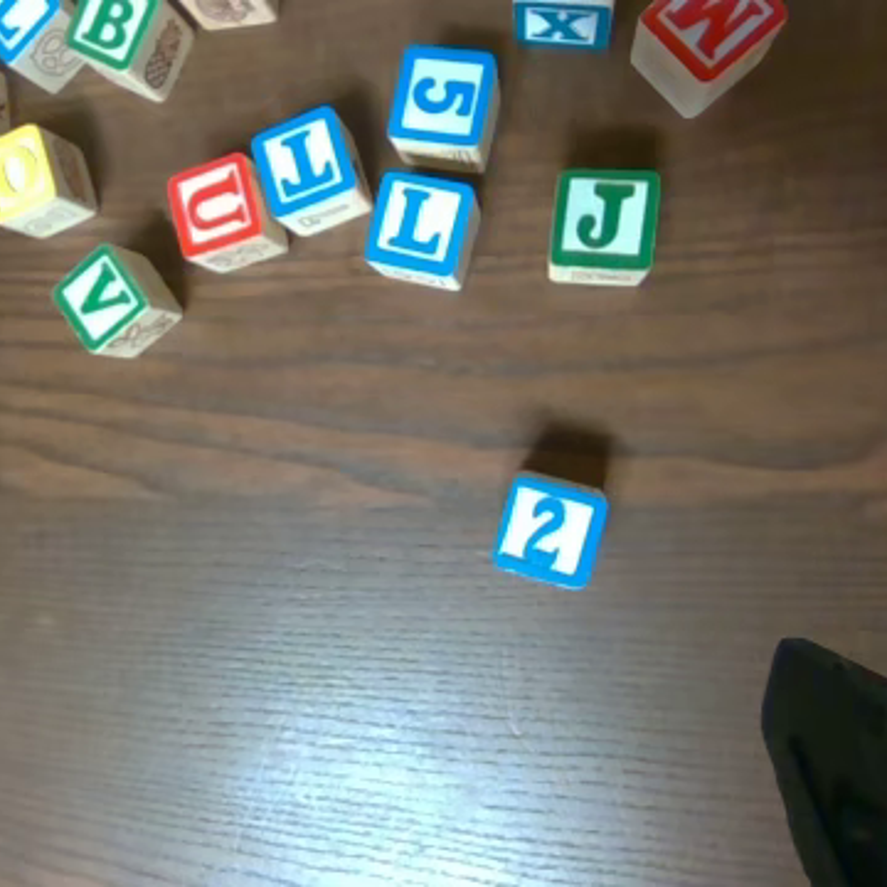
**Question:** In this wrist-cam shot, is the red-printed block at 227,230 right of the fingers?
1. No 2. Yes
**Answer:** 1

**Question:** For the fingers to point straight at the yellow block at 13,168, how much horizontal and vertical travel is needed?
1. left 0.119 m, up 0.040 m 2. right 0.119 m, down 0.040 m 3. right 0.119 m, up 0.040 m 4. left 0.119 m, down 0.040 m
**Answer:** 1

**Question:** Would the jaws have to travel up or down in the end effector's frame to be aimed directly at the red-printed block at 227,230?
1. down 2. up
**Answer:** 2

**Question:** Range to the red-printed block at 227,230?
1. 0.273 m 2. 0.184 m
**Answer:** 1

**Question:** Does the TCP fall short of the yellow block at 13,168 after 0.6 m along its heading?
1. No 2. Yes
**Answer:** 1

